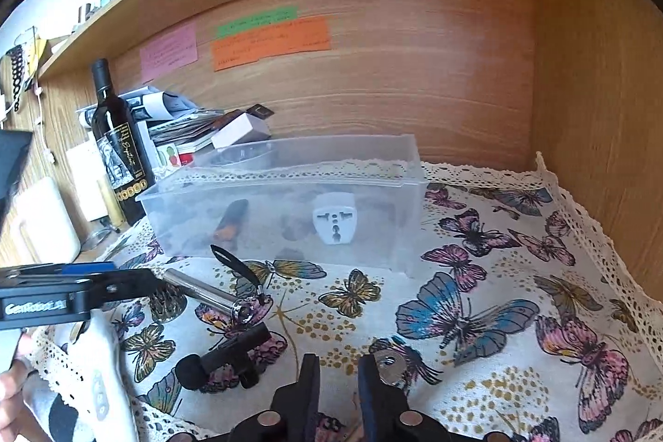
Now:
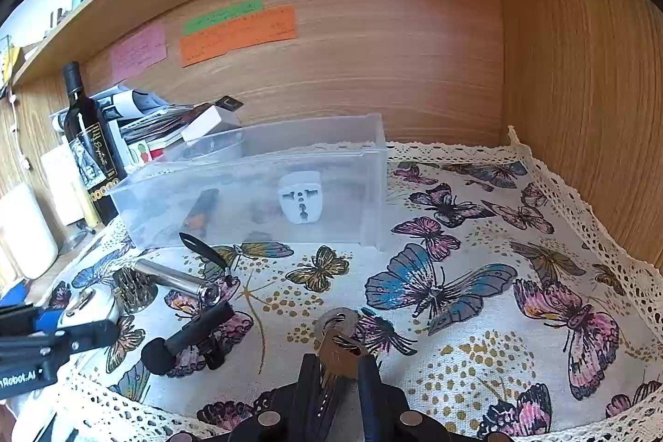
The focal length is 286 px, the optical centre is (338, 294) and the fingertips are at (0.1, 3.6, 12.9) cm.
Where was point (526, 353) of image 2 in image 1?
[541, 388]
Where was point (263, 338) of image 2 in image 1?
[297, 360]
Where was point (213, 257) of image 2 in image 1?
[245, 272]
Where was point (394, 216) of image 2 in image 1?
[424, 242]
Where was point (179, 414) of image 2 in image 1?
[213, 430]
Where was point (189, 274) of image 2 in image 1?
[220, 288]
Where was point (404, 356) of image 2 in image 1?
[430, 385]
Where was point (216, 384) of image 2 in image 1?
[250, 403]
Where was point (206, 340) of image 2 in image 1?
[241, 359]
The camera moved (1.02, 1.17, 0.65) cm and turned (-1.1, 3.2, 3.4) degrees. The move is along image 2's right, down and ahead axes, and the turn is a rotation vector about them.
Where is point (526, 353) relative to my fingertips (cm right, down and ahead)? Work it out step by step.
Same point in image 1: (541, 388)
Lens distortion: too large to triangulate
Depth by eye ~ 11.3 cm
Right of the camera ~ 9.0 cm
Down from the camera ~ 2.8 cm
Offset = (right, down, depth) - fingertips = (9.0, 2.8, 11.3) - (0.1, 3.6, 12.9) = (8.9, -0.8, -1.6) cm
Would the fingertips close on that exact spot? no
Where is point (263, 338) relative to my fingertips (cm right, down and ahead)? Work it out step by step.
Same point in image 1: (297, 360)
Lens distortion: small
Without the rotation = (297, 360) rotated by (1.1, -3.2, -3.4) degrees = (285, 358)
Parallax in x = 285 - 263 = 22 px
Pixels from centre = 285 - 338 = -53 px
Depth = (focal length * move right - pixels from centre * move ahead) / parallax = (286 * 1.02 - (-53) * 0.65) / 22 = (291.72 - (-34.45)) / 22 = 326.17 / 22 = 14.8 cm
Right of the camera = (x - centre x) * depth / focal length = (263 - 338) * 14.8 / 286 = -3.9 cm
Down from the camera = (y - centre y) * depth / focal length = (338 - 294) * 14.8 / 286 = 2.3 cm
Offset = (right, down, depth) - fingertips = (-3.9, 2.3, 14.8) - (0.1, 3.6, 12.9) = (-4.0, -1.3, 1.9) cm
Would the fingertips close on that exact spot? no
